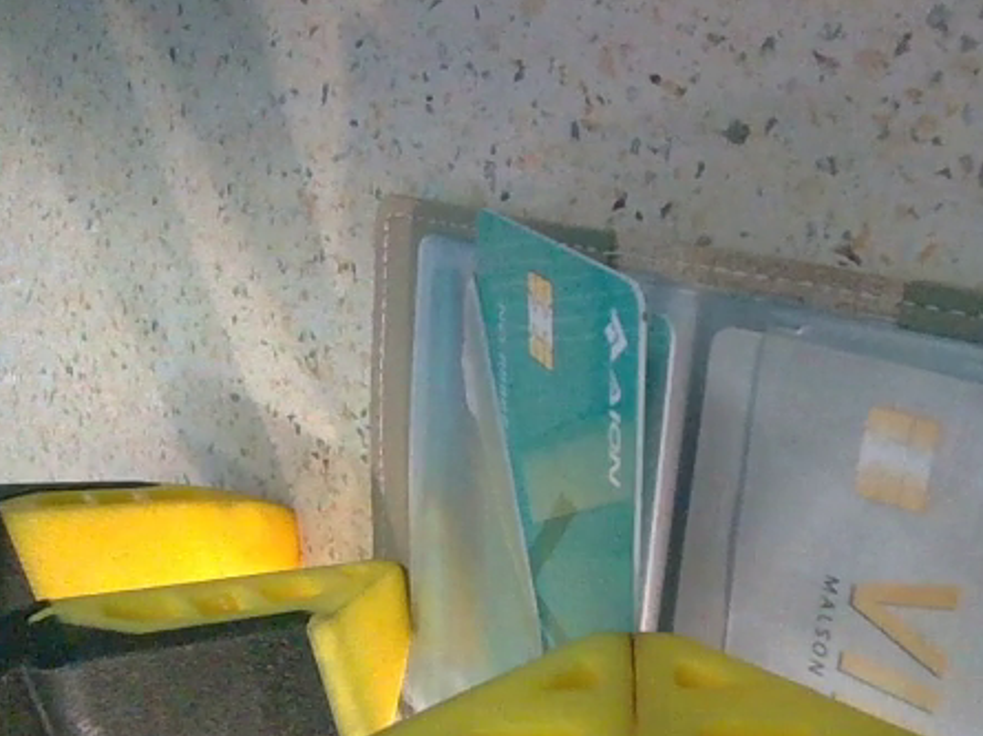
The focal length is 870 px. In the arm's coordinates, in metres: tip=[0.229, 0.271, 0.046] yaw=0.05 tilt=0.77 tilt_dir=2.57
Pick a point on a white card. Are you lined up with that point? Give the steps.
White card: at (953, 593)
Going straight down, the gripper lands at: (761, 614)
Offset right in the image ≈ 0.024 m
Offset up in the image ≈ 0.007 m
Image right, in the arm's axes = (cos(yaw), sin(yaw)) = (cos(0.05), sin(0.05)) = (0.999, 0.050)
Image up, in the arm's axes = (-sin(yaw), cos(yaw)) = (-0.050, 0.999)
Move = offset right × image right + offset up × image up = 0.024 × (0.999, 0.050) + 0.007 × (-0.050, 0.999) = (0.024, 0.008) m
Goal = tip + move = (0.229, 0.271) + (0.024, 0.008) = (0.253, 0.279) m
Distance to move = √(0.024² + 0.008²) = 0.025 m
Lined up (within 0.02 m)? 0.025 ≥ 0.02, so no
